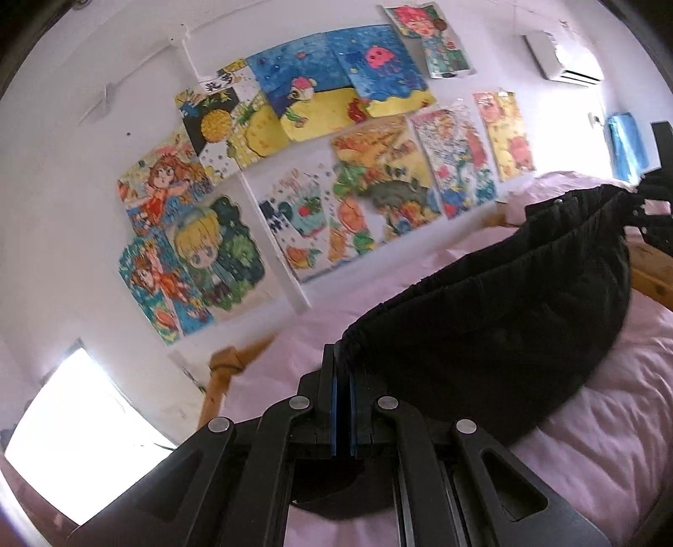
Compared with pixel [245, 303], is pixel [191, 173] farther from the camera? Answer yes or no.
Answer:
no
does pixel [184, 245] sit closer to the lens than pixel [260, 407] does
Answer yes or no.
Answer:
no
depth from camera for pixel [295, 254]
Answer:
Its depth is about 0.734 m.
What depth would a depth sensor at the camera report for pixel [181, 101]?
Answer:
About 0.507 m from the camera.
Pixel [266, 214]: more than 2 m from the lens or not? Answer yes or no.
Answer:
no
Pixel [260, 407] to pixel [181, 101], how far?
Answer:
My estimate is 0.831 m.
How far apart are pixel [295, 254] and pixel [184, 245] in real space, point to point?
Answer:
It's about 0.341 m.
